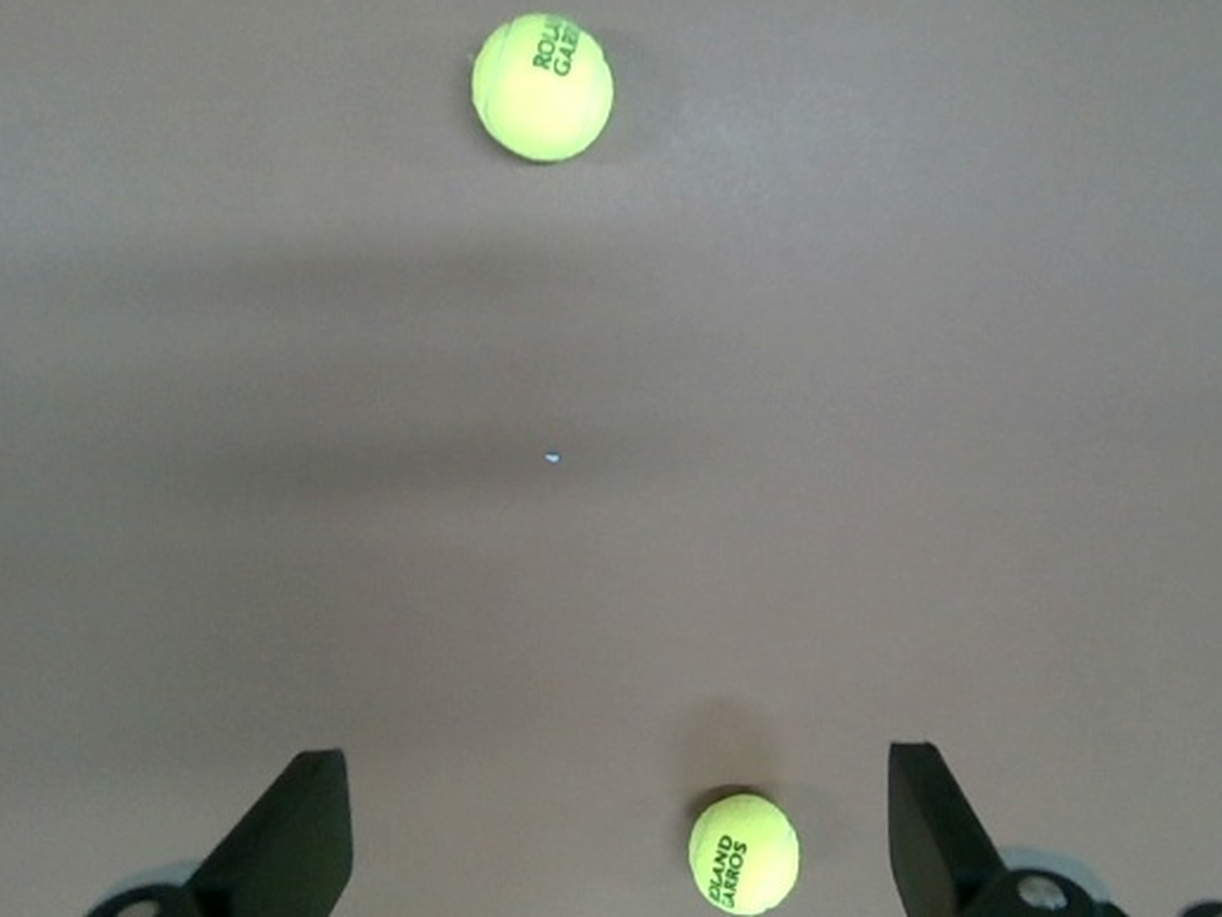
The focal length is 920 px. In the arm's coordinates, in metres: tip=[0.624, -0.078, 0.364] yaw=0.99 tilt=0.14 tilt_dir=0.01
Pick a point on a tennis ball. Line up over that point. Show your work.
Tennis ball: pixel (541, 86)
Where the gripper would land: (604, 385)
Offset right in the picture: about -0.025 m
Offset up in the picture: about 0.155 m
Picture right, in the arm's axes = (cos(yaw), sin(yaw)) = (cos(0.99), sin(0.99)) = (0.549, 0.836)
Picture up, in the arm's axes = (-sin(yaw), cos(yaw)) = (-0.836, 0.549)
Move = offset right * picture right + offset up * picture up = -0.025 * (0.549, 0.836) + 0.155 * (-0.836, 0.549) = (-0.143, 0.064) m
New position = tip + move = (0.624, -0.078) + (-0.143, 0.064) = (0.481, -0.014) m
Distance to move = sqrt((-0.143)^2 + 0.064^2) = 0.157 m
Lined up to begin with (within 0.02 m)? 0.157 >= 0.02, so no
